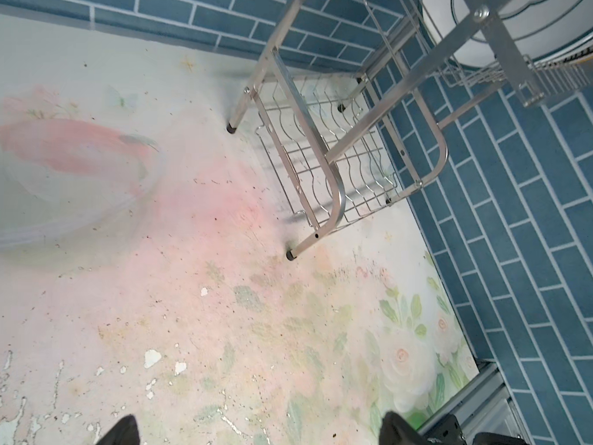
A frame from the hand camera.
> Current distance from fingertips to the dish rack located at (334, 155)?
A) 48cm B) 76cm C) 30cm D) 120cm
C
> please estimate depth for the top plate located at (569, 7)
A) 24cm B) 43cm C) 130cm D) 74cm
A
> Relative to my gripper, is the top plate located at (569, 7) on the left or the right?
A) left B) right
B
> Where is the top plate located at (569, 7) vertically relative to where my hand is pointing, in the wrist camera image?
A) down by 15cm B) up by 15cm
B
